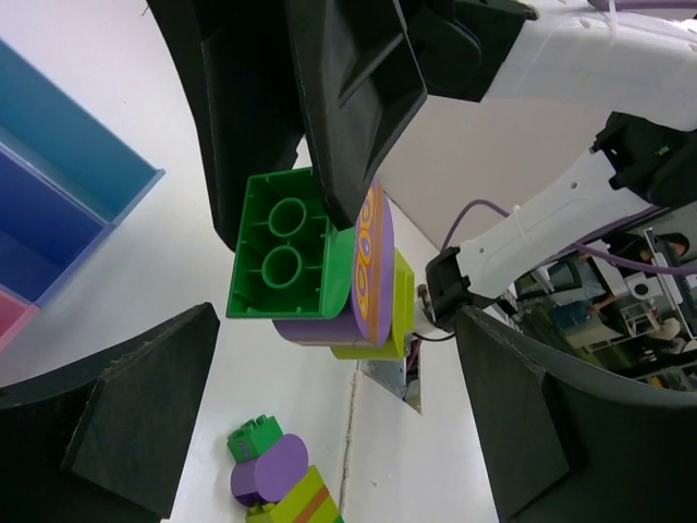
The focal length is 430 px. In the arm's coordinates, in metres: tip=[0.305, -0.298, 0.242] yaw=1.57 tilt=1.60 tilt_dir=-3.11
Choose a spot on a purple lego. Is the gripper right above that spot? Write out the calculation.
Purple lego: pixel (263, 479)
Going straight down, the gripper lands at: (333, 314)
Error right in the picture ≈ 0.123 m (measured in the arm's xy plane; from this camera angle, the point appears left of the landing spot)
Error up in the picture ≈ 0.013 m (measured in the arm's xy plane; from this camera angle, the point appears below the landing spot)
Picture right, in the arm's axes = (cos(yaw), sin(yaw)) = (cos(1.57), sin(1.57)) = (0.001, 1.000)
Picture up, in the arm's axes = (-sin(yaw), cos(yaw)) = (-1.000, 0.001)
Move = error right × picture right + error up × picture up = 0.123 × (0.001, 1.000) + 0.013 × (-1.000, 0.001) = (-0.013, 0.123) m
Target = tip + move = (0.305, -0.298) + (-0.013, 0.123) = (0.292, -0.175) m
Length of the move = √((-0.013)² + 0.123²) = 0.124 m
Lined up (within 0.02 m)? 0.124 ≥ 0.02, so no
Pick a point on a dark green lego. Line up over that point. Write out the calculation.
Dark green lego: pixel (259, 433)
Going straight down, the gripper lands at: (333, 314)
Error right in the picture ≈ 0.114 m (measured in the arm's xy plane; from this camera angle, the point appears left of the landing spot)
Error up in the picture ≈ 0.047 m (measured in the arm's xy plane; from this camera angle, the point appears below the landing spot)
Picture right, in the arm's axes = (cos(yaw), sin(yaw)) = (cos(1.57), sin(1.57)) = (0.001, 1.000)
Picture up, in the arm's axes = (-sin(yaw), cos(yaw)) = (-1.000, 0.001)
Move = error right × picture right + error up × picture up = 0.114 × (0.001, 1.000) + 0.047 × (-1.000, 0.001) = (-0.047, 0.114) m
Target = tip + move = (0.305, -0.298) + (-0.047, 0.114) = (0.258, -0.184) m
Length of the move = √((-0.047)² + 0.114²) = 0.123 m
Already lined up (within 0.02 m)? 0.123 ≥ 0.02, so no
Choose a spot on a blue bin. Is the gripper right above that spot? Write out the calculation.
Blue bin: pixel (73, 151)
Going straight down, the gripper lands at: (333, 314)
Error right in the picture ≈ -0.104 m
Error up in the picture ≈ 0.203 m
Picture right, in the arm's axes = (cos(yaw), sin(yaw)) = (cos(1.57), sin(1.57)) = (0.001, 1.000)
Picture up, in the arm's axes = (-sin(yaw), cos(yaw)) = (-1.000, 0.001)
Move = error right × picture right + error up × picture up = -0.104 × (0.001, 1.000) + 0.203 × (-1.000, 0.001) = (-0.203, -0.104) m
Target = tip + move = (0.305, -0.298) + (-0.203, -0.104) = (0.102, -0.402) m
Length of the move = √((-0.203)² + (-0.104)²) = 0.228 m
Lined up (within 0.02 m)? 0.228 ≥ 0.02, so no
